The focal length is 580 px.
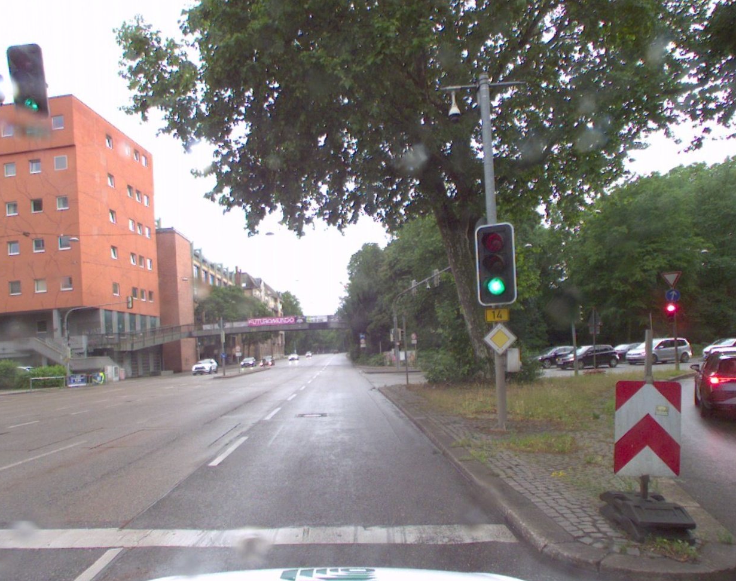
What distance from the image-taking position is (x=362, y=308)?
6365 centimetres

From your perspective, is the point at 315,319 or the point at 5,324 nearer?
the point at 5,324

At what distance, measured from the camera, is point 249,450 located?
8917mm

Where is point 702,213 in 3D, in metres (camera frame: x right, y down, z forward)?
(35.03, -7.80, 65.98)

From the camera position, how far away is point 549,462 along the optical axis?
7.17 metres

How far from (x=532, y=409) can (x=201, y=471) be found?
7910 mm

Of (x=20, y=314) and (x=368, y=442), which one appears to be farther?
(x=20, y=314)

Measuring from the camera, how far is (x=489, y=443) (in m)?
8.63

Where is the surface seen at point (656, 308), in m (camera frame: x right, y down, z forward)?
(27.69, 1.95, 59.14)

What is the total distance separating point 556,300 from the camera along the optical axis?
219 feet

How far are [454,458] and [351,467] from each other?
1.39 m

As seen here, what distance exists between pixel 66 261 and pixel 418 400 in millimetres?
50141

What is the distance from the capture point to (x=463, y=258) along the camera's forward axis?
23170 mm

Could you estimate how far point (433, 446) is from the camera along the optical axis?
8.99 meters

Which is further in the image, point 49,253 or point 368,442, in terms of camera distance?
point 49,253

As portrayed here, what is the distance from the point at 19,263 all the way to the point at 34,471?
5635 cm

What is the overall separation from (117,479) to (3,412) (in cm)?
1588

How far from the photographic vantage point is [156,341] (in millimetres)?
62376

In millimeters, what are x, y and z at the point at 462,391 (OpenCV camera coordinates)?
(2825, 3109, 18014)

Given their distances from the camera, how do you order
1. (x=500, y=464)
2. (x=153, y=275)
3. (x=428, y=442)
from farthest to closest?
(x=153, y=275) > (x=428, y=442) > (x=500, y=464)

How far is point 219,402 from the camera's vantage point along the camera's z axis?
63.1ft

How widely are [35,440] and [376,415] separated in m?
7.43

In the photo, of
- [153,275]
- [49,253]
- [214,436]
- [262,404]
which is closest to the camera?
[214,436]
